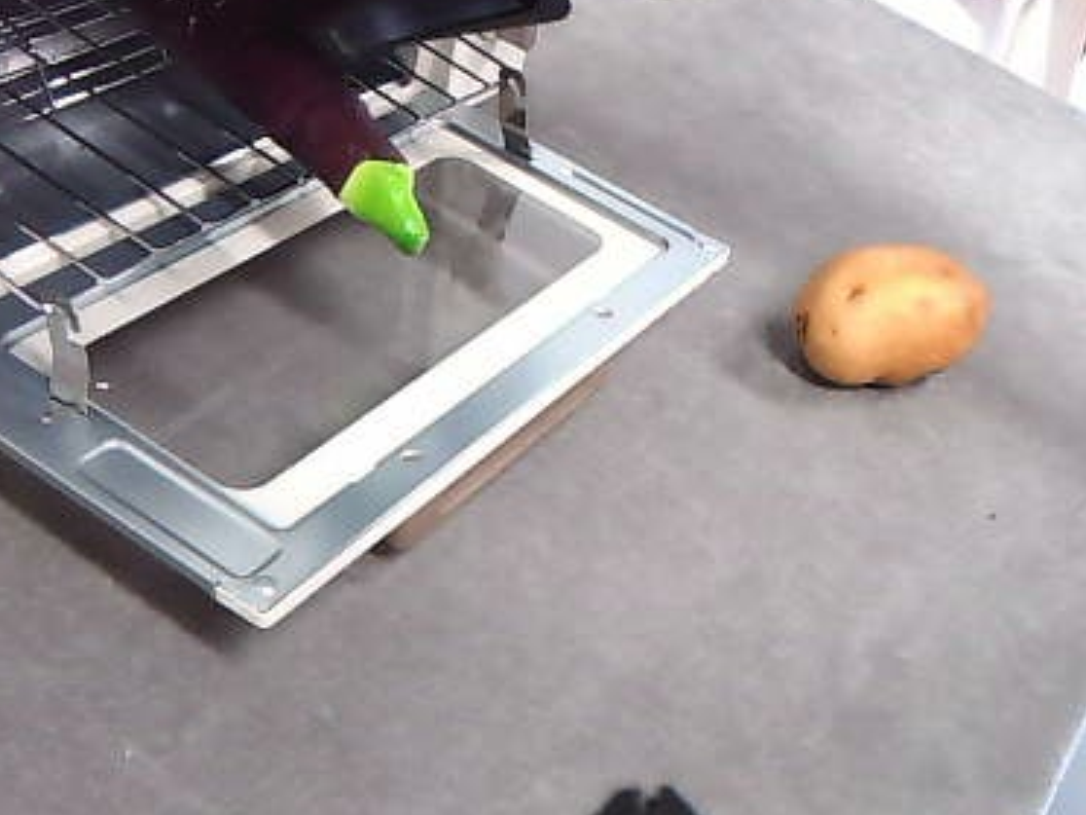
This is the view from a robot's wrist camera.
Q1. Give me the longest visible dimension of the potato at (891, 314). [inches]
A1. Approximately 3.5 in.

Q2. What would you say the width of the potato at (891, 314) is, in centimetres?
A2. About 6.1 cm.

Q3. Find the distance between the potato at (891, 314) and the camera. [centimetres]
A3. Close to 58.1 cm.

